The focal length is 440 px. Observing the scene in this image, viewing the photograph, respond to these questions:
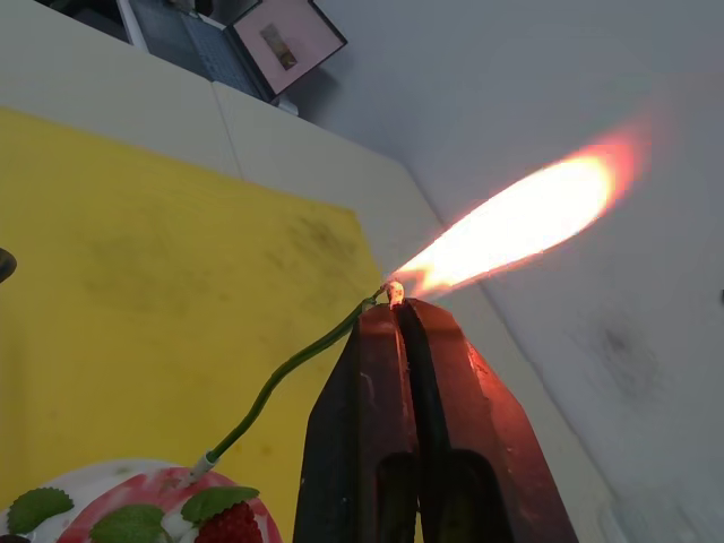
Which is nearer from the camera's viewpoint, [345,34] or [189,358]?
[189,358]

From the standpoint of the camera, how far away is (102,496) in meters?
0.164

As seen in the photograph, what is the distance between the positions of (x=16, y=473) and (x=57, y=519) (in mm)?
47

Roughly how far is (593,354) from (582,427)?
9.3 centimetres

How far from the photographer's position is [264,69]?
1005 millimetres

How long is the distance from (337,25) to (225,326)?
0.897m

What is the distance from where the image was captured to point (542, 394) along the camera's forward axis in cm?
56.3

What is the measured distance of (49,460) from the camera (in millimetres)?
188

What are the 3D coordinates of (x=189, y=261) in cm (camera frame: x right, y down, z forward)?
(-12.7, -0.4, 32.4)

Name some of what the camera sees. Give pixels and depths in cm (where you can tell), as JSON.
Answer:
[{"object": "green candle", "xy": [281, 371]}, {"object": "burning match", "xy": [393, 294], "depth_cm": 10.2}]

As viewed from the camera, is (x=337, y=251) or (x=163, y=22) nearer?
(x=337, y=251)

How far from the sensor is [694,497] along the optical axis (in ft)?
1.474

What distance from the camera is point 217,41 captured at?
3.514 feet

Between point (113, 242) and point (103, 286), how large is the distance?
40 mm

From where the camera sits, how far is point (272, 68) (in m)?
0.996

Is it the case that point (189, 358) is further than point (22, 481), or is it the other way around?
point (189, 358)

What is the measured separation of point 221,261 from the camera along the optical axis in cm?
34.4

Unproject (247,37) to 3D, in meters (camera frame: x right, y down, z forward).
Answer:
(-0.281, -0.561, 1.067)
